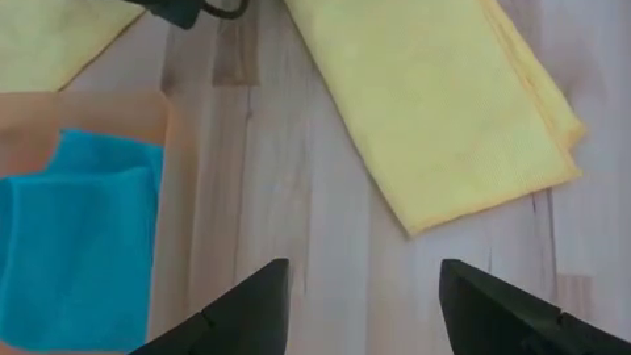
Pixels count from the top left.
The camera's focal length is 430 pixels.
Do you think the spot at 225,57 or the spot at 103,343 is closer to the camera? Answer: The spot at 103,343
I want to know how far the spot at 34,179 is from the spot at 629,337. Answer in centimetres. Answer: 43.6 cm
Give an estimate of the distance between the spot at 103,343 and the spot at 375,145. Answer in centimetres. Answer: 24.0 cm
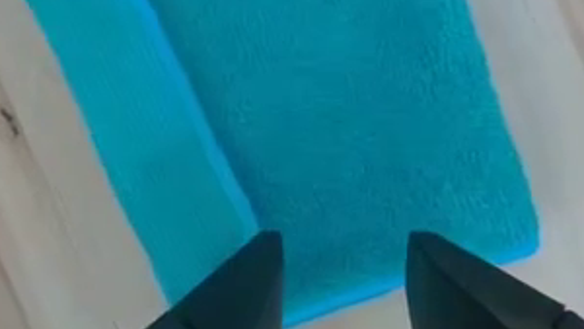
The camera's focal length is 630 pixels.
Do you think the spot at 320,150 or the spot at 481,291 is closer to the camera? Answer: The spot at 481,291
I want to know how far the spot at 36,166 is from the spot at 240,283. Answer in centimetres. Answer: 15.5 cm
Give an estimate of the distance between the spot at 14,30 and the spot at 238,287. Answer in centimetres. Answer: 16.4 cm
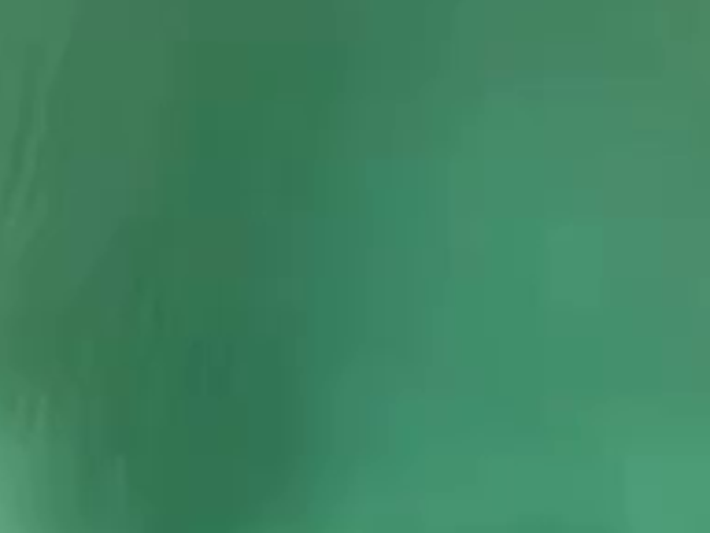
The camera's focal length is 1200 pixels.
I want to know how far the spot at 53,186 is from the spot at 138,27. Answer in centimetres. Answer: 2.9 cm
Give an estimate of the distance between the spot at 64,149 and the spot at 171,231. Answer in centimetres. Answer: 2.3 cm
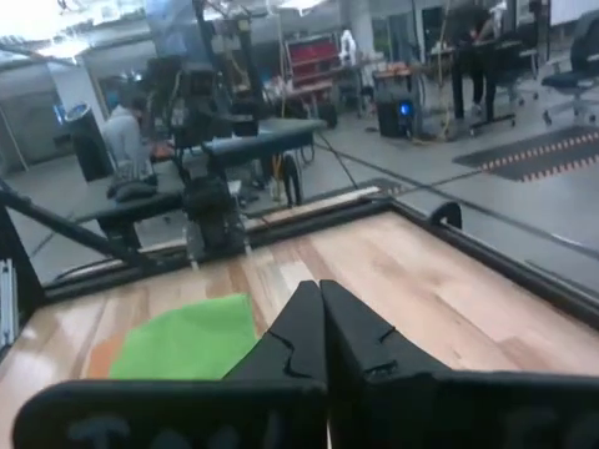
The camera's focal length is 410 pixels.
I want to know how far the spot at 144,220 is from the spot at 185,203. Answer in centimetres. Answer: 42.0 cm
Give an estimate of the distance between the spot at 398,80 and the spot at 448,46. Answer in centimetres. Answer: 67.0 cm
